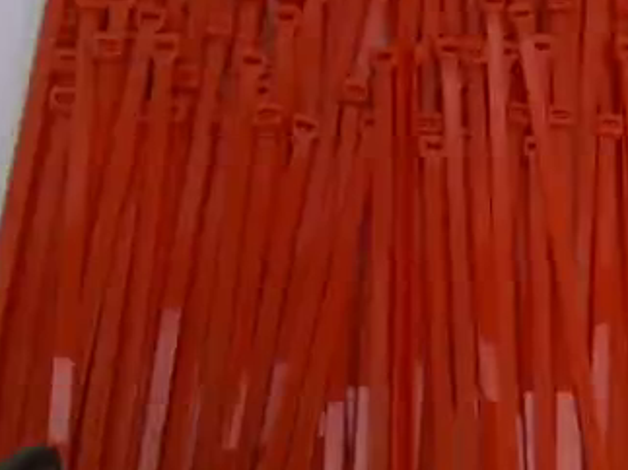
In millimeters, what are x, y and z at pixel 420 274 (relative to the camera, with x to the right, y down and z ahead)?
(35, 13, 246)

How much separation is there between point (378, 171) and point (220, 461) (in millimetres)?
102

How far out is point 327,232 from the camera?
25.1 centimetres

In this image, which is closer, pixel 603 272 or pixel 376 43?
pixel 603 272

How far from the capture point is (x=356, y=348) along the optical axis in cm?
24.2

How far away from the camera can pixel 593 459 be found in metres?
0.228

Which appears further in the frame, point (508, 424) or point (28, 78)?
point (28, 78)

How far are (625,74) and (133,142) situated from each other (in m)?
0.172

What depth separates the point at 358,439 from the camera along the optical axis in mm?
232

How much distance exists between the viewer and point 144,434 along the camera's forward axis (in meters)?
0.232

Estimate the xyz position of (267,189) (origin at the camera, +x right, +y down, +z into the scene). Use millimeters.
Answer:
(-14, -15, 252)

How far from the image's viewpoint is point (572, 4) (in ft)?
0.896

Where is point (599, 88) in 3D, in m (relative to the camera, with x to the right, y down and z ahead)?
(0.105, -0.054, 0.266)

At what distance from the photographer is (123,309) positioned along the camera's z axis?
0.793ft

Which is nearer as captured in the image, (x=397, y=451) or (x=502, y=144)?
(x=397, y=451)

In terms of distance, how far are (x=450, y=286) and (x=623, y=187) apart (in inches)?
2.89

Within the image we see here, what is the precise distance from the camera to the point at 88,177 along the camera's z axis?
250 millimetres

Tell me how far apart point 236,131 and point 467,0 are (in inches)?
3.95

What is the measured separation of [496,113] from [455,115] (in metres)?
0.014

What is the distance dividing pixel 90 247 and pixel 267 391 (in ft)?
0.230

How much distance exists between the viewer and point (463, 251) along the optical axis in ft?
0.807
